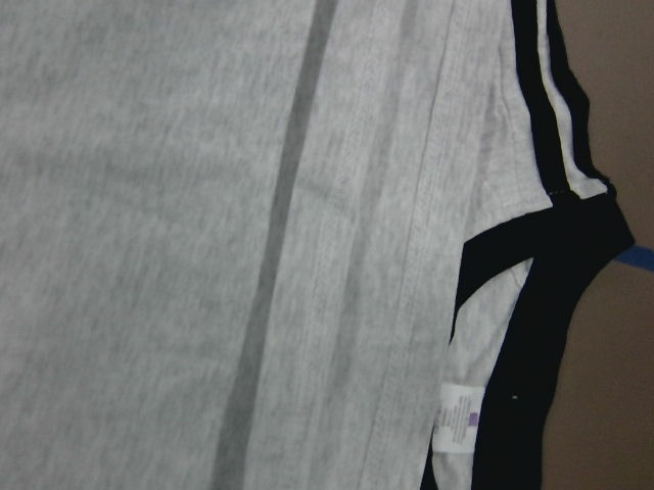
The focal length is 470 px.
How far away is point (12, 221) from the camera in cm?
14.9

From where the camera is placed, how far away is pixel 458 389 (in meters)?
0.185

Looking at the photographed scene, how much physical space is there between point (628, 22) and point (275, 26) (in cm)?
17.4

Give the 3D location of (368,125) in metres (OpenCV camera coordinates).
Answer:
(0.016, -0.046, 0.185)

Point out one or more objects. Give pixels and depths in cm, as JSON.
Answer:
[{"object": "white care label", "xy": [458, 417], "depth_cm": 18.4}]

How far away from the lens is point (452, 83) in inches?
7.71

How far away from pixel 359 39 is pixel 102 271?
12.9 centimetres

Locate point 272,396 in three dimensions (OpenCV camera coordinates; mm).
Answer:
(-20, 54, 165)

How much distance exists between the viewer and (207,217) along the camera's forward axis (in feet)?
0.542

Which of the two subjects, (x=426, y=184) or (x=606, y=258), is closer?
(x=426, y=184)

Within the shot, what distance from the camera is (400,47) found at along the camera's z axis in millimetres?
191

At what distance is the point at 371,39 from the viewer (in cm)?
18.8

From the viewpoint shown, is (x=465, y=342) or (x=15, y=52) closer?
(x=15, y=52)

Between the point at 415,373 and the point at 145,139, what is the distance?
12.9 cm

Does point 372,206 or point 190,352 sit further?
point 372,206

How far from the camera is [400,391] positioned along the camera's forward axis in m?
0.177

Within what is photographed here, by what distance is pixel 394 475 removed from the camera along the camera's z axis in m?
0.174

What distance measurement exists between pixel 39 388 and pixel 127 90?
0.333 feet
